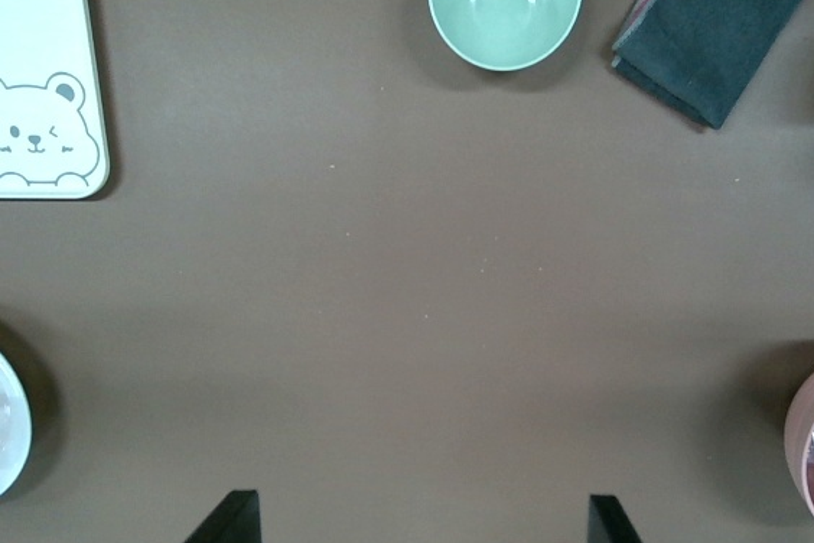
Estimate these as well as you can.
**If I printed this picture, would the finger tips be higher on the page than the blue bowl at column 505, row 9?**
no

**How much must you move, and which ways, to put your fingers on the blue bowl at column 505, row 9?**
right: 5 centimetres, up: 28 centimetres and forward: 35 centimetres

